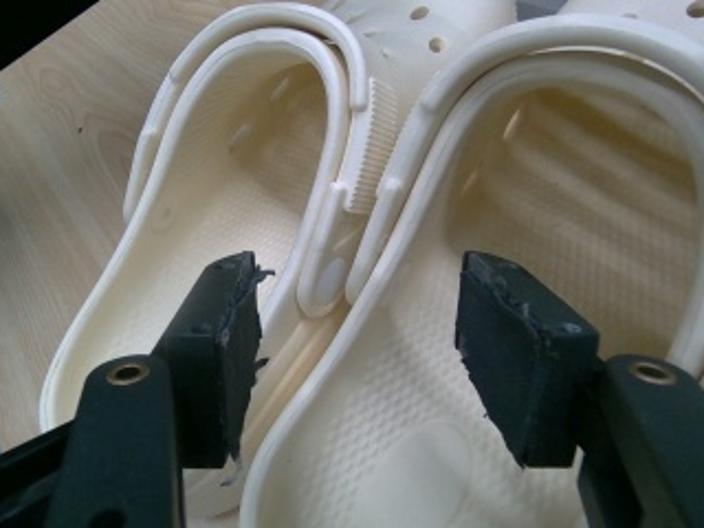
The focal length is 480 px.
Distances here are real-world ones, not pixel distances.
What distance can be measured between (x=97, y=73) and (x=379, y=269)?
0.32 m

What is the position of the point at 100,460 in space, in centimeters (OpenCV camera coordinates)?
(-2.8, 2.2, 5.2)

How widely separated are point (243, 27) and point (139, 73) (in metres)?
0.22

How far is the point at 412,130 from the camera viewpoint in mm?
125

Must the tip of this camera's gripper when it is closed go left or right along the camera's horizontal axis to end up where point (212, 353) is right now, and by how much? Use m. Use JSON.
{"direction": "left", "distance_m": 0.022}

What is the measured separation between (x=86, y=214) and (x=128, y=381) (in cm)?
24.3

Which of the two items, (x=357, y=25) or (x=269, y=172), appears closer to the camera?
(x=357, y=25)

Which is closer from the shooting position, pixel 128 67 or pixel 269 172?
pixel 269 172

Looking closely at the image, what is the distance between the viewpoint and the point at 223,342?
72 mm

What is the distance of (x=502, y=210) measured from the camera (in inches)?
7.96

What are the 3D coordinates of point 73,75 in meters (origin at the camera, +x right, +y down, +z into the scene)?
(-0.216, -0.146, 0.354)

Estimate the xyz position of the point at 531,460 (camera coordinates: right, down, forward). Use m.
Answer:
(0.029, 0.032, 0.079)

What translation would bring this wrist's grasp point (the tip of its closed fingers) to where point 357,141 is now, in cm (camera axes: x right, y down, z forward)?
(0.0, -4.0, 2.0)

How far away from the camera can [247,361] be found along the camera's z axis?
8.8cm

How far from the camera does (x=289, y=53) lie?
151mm

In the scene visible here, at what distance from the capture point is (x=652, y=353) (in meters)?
0.17

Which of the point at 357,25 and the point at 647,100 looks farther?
the point at 357,25

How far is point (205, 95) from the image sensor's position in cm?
16.2

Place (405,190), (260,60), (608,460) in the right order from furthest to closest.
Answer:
(260,60), (405,190), (608,460)

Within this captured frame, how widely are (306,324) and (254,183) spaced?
0.09m

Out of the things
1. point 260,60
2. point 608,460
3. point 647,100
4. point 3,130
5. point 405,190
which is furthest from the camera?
point 3,130

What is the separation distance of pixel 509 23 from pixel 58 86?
0.33m

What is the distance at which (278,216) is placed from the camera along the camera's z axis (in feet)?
0.70

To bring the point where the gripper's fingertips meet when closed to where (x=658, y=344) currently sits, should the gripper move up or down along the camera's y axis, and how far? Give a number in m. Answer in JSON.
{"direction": "down", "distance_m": 0.021}

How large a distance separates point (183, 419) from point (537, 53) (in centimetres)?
10.4

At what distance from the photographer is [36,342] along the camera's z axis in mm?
229

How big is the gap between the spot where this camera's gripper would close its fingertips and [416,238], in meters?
0.03
